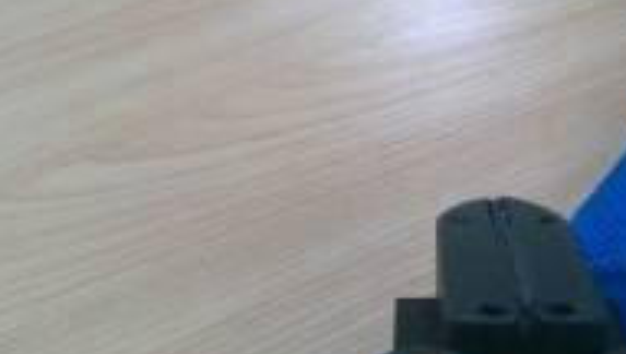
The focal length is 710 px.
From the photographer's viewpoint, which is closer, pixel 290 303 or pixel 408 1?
pixel 290 303

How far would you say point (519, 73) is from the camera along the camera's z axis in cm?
19.9

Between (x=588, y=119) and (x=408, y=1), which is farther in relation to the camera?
(x=408, y=1)

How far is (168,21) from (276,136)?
6.2 centimetres

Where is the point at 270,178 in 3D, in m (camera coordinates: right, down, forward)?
(-0.010, 0.001, 0.184)

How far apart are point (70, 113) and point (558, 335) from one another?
16.5 cm

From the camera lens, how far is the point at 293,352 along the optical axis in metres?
0.152

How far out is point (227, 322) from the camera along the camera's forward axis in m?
0.159

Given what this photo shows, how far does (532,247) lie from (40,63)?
174 mm

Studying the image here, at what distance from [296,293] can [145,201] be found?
0.157 feet

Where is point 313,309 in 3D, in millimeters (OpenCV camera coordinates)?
(0, 29, 158)

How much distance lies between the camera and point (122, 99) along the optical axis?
0.688 feet

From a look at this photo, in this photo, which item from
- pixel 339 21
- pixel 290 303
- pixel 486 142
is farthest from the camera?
pixel 339 21

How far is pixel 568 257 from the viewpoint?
3.53 inches

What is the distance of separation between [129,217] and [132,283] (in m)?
0.019

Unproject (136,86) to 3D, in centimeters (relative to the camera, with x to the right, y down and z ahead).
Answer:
(-4.9, -2.5, 21.3)

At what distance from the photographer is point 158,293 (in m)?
0.166

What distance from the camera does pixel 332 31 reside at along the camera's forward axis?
220 mm

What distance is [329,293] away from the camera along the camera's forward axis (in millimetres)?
160

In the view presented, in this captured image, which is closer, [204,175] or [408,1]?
[204,175]

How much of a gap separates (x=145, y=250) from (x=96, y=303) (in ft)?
0.053

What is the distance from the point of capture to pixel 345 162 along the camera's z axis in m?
0.185

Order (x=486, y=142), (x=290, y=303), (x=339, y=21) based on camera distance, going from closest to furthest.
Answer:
(x=290, y=303) → (x=486, y=142) → (x=339, y=21)
